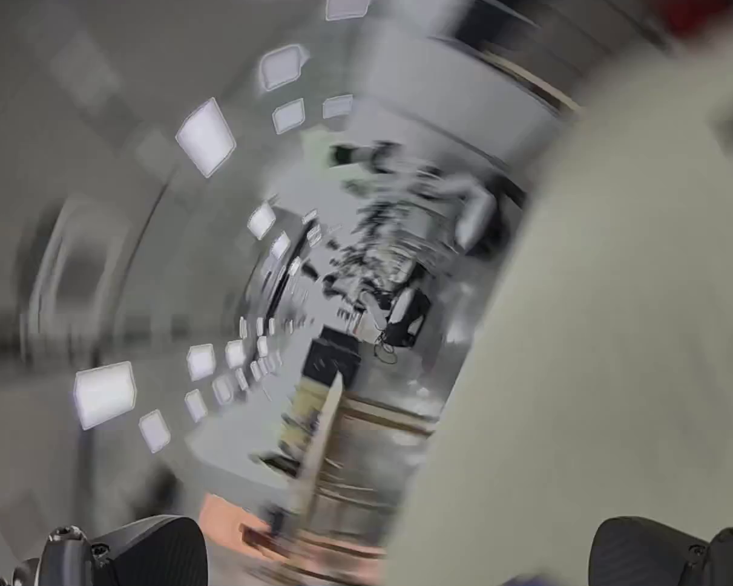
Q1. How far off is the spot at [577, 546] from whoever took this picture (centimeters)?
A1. 31.9 cm.

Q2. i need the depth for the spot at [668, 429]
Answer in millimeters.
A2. 262 mm.

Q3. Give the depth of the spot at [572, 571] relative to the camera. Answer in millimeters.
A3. 304 mm.

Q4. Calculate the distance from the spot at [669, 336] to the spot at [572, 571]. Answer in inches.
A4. 13.8 in.

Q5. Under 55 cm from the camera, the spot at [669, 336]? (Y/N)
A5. Y.

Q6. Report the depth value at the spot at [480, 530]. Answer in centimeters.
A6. 58.4 cm.

